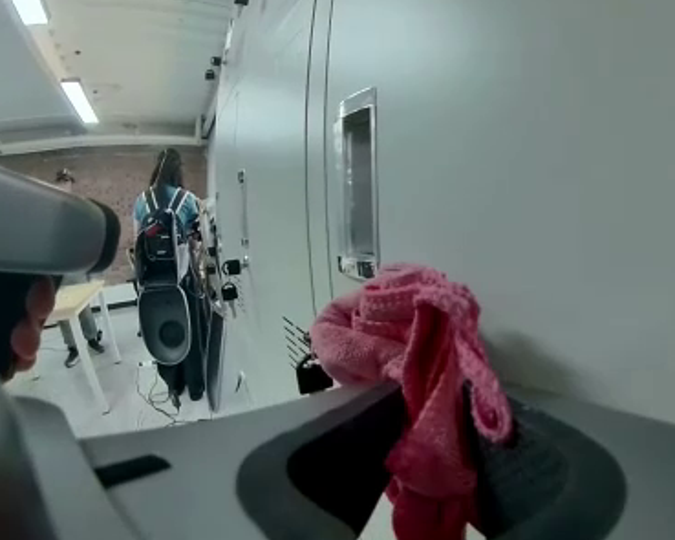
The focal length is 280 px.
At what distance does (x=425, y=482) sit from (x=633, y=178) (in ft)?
0.39

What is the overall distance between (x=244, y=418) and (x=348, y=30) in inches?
8.17

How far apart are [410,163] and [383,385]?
0.308ft

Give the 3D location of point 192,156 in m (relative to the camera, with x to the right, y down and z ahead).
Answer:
(-2.239, -1.608, 4.010)

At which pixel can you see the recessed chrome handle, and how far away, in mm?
(357,185), 154 mm

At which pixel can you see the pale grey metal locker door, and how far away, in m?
(672, 114), 0.029 m

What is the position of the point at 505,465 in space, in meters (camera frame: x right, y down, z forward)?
(0.047, 0.064, 0.066)

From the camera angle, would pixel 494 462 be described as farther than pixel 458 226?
No

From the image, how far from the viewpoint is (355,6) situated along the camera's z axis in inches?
5.35

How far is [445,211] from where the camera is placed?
0.10 meters

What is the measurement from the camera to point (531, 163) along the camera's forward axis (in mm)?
69

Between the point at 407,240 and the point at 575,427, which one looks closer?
the point at 575,427

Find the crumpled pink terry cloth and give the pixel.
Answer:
(405, 334)

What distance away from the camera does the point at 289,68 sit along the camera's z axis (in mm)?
228

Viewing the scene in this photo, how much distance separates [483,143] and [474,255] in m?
0.04

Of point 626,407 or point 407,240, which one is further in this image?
point 407,240

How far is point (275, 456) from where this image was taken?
0.06m

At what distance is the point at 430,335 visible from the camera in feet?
0.31

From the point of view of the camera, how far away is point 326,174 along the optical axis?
7.20 inches

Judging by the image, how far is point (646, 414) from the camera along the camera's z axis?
1.77 inches
